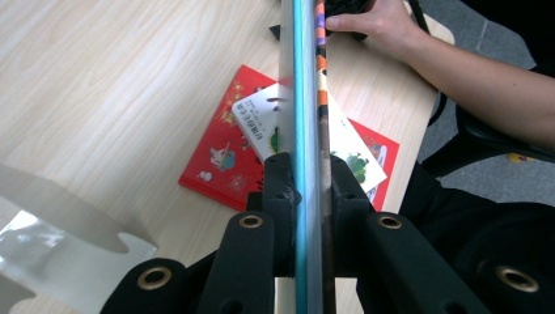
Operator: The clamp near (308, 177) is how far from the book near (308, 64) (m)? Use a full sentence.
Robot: The segment joining the book near (308, 64) and the clamp near (308, 177) has a length of 0.038m.
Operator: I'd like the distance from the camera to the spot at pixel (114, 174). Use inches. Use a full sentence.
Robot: From the viewpoint of this photo, the spot at pixel (114, 174) is 12.5in away.
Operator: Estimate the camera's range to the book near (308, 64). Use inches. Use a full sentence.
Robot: The book near (308, 64) is at a depth of 3.7in.
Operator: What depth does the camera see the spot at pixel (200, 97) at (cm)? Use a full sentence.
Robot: The camera is separated from the spot at pixel (200, 97) by 36.3cm.
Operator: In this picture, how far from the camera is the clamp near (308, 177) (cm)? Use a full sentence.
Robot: The clamp near (308, 177) lies at roughly 8.4cm from the camera.
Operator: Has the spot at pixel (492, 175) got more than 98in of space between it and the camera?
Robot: no
